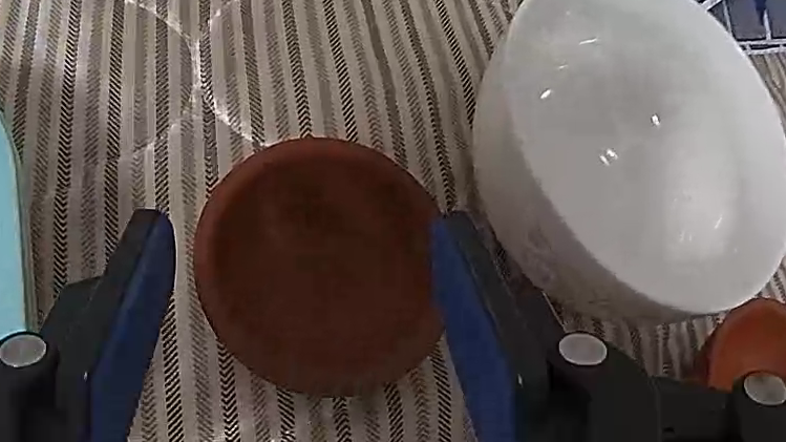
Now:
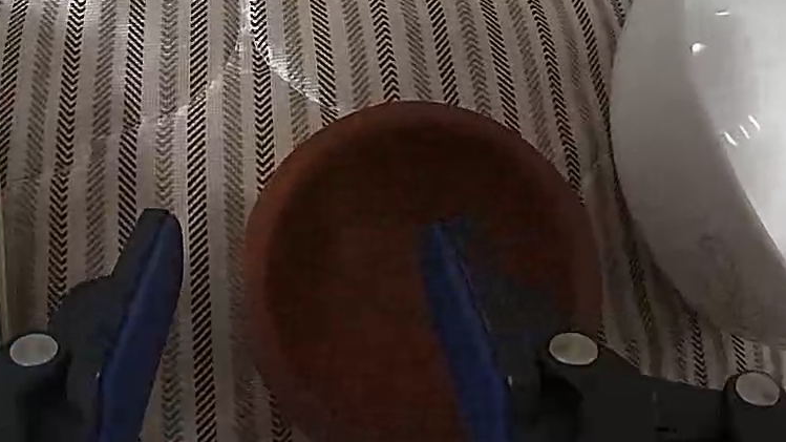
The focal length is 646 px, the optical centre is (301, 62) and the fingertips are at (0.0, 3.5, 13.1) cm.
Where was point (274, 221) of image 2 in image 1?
[218, 219]
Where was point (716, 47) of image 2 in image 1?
[558, 96]
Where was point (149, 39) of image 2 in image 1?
[125, 92]
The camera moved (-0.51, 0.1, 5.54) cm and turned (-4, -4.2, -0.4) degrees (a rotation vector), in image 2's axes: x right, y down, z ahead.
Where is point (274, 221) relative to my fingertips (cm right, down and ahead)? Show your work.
Same point in image 1: (218, 219)
Lens distortion: small
Without the rotation = (218, 219) rotated by (4, 4.2, 0.4) degrees = (266, 171)
Disparity in y = 171 - 221 = -50 px
Pixels from centre = 171 - 62 = 109 px
Depth = (focal length * move down - pixels from centre * move ahead) / disparity = (646 * 0.1 - 109 * 5.54) / (-50) = (64.6 - 603.86) / (-50) = -539.26 / (-50) = 10.8 cm
Right of the camera = (x - centre x) * depth / focal length = (274 - 301) * 10.8 / 646 = -0.5 cm
Down from the camera = (y - centre y) * depth / focal length = (221 - 62) * 10.8 / 646 = 2.7 cm
Offset = (right, down, depth) - fingertips = (-0.5, 2.7, 10.8) - (0.0, 3.5, 13.1) = (-0.5, -0.8, -2.3) cm
Between the fingers? maybe
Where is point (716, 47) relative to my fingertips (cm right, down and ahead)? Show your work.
Same point in image 1: (558, 96)
Lens distortion: too large to triangulate
Estimated depth: about 15.3 cm
Right of the camera: about 11.5 cm
Down from the camera: about -0.4 cm
Offset = (right, down, depth) - fingertips = (11.5, -0.4, 15.3) - (0.0, 3.5, 13.1) = (11.5, -3.9, 2.2) cm
Between the fingers? no
